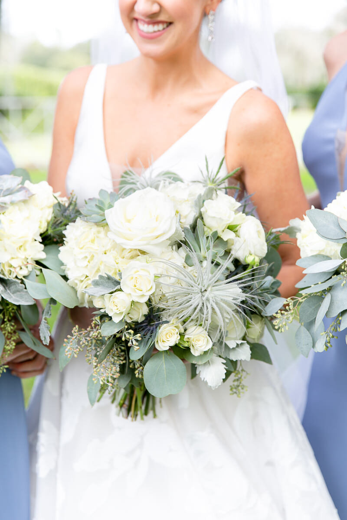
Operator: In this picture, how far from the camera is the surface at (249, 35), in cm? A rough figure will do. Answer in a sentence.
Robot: That's 150 centimeters.
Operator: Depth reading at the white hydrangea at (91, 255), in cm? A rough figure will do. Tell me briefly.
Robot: 118 centimeters from the camera.
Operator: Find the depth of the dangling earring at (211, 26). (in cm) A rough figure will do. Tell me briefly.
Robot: Depth: 145 centimeters.
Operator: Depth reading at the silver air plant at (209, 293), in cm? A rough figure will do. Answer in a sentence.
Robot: I'd say 112 centimeters.
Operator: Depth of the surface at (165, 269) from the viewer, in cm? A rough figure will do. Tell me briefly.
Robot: Roughly 115 centimeters from the viewpoint.
